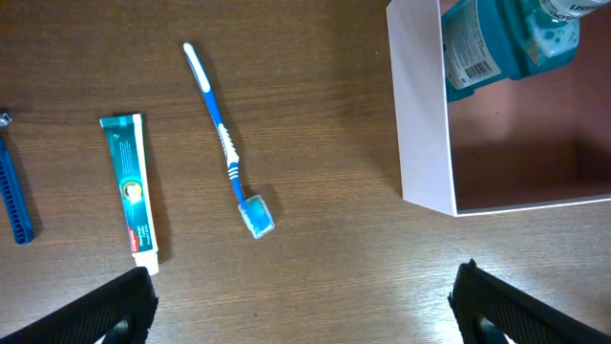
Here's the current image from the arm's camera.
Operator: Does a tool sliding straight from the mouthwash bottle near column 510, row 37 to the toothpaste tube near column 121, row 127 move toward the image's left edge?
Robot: yes
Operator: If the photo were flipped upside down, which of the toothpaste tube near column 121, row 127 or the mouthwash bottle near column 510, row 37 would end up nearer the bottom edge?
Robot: the mouthwash bottle
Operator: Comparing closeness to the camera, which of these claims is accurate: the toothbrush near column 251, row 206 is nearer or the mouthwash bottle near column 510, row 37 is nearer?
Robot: the mouthwash bottle is nearer
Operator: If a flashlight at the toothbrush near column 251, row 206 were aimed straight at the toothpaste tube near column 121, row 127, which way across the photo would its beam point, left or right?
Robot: left
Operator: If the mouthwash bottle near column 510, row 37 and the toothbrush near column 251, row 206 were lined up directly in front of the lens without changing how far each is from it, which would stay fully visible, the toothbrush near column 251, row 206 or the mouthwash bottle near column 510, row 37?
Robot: the mouthwash bottle
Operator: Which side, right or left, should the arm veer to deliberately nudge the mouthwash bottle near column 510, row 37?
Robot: right
